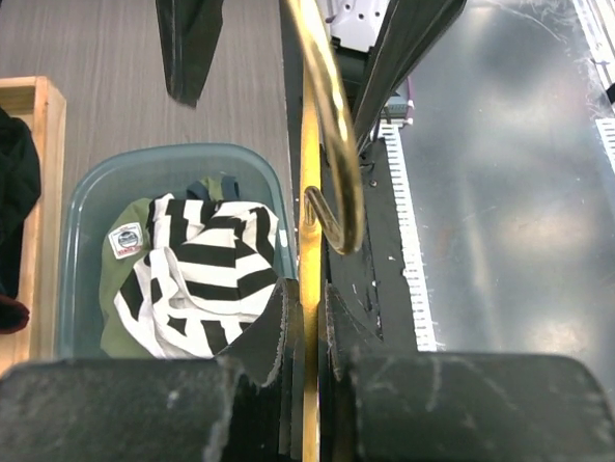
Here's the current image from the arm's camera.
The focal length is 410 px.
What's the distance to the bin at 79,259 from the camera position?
47.8 centimetres
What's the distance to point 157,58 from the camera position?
65.7 centimetres
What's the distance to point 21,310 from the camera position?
35.3 centimetres
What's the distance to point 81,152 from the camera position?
59.0 centimetres
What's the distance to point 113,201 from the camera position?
51.7 centimetres
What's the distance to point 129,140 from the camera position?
60.1 centimetres
